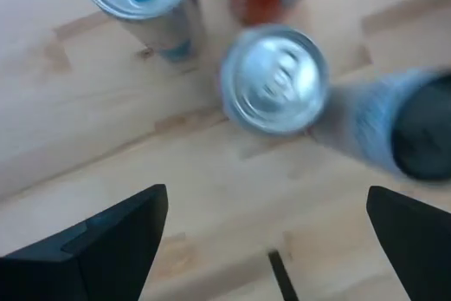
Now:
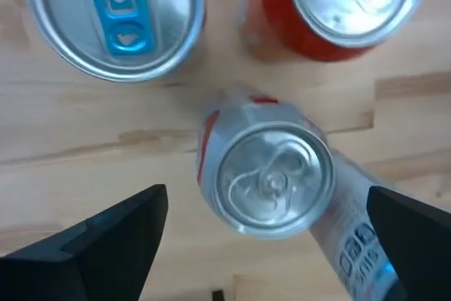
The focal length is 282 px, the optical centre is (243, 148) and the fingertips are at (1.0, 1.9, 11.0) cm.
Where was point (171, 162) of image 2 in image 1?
[202, 138]
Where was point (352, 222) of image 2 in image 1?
[358, 113]
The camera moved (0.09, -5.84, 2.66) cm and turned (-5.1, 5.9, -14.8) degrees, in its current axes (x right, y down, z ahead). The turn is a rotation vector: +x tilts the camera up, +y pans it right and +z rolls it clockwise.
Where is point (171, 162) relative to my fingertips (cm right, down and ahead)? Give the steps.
Same point in image 1: (202, 138)
Lens distortion: small
Without the rotation = (202, 138) rotated by (5.1, -5.9, 14.8) degrees = (179, 98)
Disparity in y = 98 - 162 = -64 px
Pixels from centre = 98 - 148 = -50 px
Depth = (focal length * move down - pixels from centre * move ahead) / disparity = (282 * (-5.84) - (-50) * 2.66) / (-64) = (-1646.88 - (-133)) / (-64) = -1513.88 / (-64) = 23.7 cm
Right of the camera = (x - centre x) * depth / focal length = (171 - 243) * 23.7 / 282 = -6.1 cm
Down from the camera = (y - centre y) * depth / focal length = (162 - 148) * 23.7 / 282 = 1.2 cm
Offset = (right, down, depth) - fingertips = (-6.1, 1.2, 23.7) - (1.0, 1.9, 11.0) = (-7.1, -0.7, 12.7) cm
Between the fingers? no
